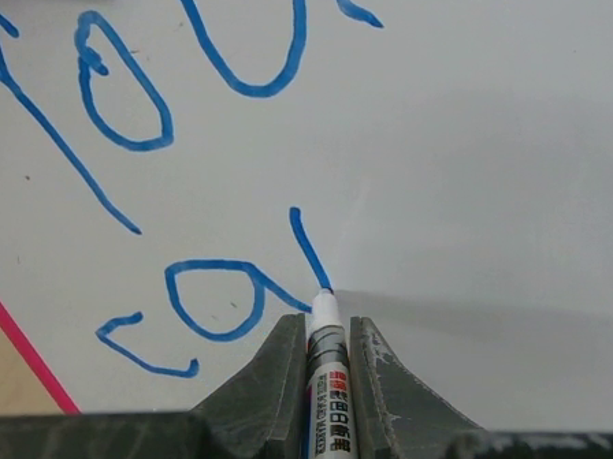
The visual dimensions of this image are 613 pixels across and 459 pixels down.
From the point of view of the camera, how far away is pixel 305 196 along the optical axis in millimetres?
173

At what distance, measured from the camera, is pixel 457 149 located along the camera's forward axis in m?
0.16

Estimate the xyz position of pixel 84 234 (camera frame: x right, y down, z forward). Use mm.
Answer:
(-70, 1, 191)

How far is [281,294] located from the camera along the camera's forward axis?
18.9cm

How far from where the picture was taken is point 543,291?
173mm

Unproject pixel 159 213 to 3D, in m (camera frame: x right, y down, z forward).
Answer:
(-0.044, -0.005, 0.183)

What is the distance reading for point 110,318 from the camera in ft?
0.67

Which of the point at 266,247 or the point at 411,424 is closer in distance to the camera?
the point at 411,424

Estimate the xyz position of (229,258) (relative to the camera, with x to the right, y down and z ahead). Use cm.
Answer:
(-2.4, 0.9, 18.6)

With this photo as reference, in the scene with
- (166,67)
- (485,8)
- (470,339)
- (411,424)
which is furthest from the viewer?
(470,339)

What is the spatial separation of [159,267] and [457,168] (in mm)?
98

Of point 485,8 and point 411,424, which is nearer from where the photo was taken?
point 411,424

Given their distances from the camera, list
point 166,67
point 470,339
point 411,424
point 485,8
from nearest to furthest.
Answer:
point 411,424 → point 485,8 → point 166,67 → point 470,339

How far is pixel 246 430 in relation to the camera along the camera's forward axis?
0.08 m

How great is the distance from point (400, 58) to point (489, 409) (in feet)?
0.39

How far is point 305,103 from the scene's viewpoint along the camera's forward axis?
16.2 cm

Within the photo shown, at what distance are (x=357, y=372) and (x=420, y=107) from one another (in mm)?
80

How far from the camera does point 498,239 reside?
168 mm

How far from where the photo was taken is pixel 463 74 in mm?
151

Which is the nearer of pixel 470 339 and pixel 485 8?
pixel 485 8

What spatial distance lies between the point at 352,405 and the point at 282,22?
98 mm

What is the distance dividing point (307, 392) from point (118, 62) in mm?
106

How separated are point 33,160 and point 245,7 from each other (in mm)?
80
